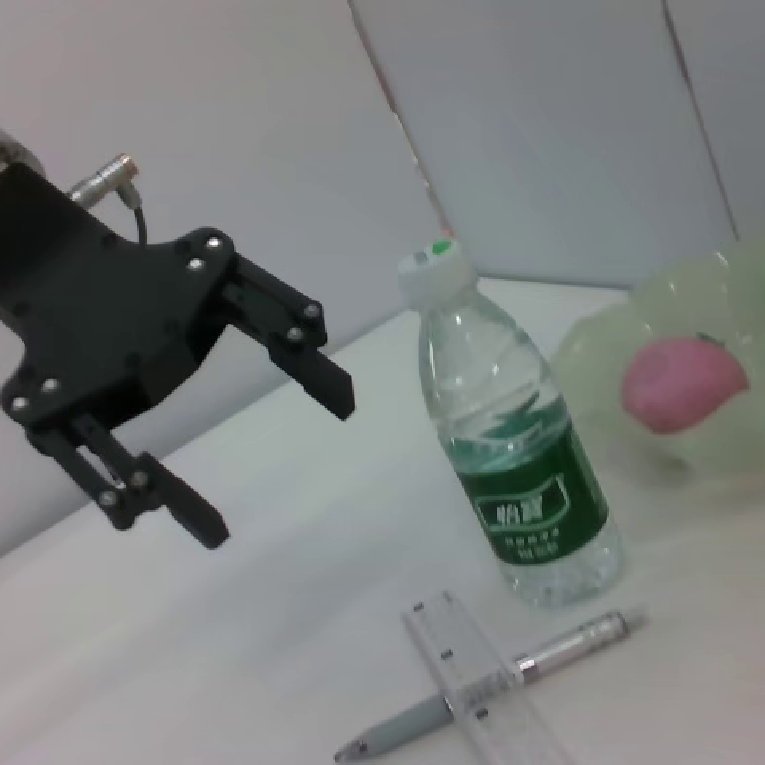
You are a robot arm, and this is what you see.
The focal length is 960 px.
length of the bottle at (x=517, y=456) - 17.9 cm.
the bottle at (x=517, y=456)_width - 5.8 cm.
the bottle at (x=517, y=456) camera depth - 42.2 cm.
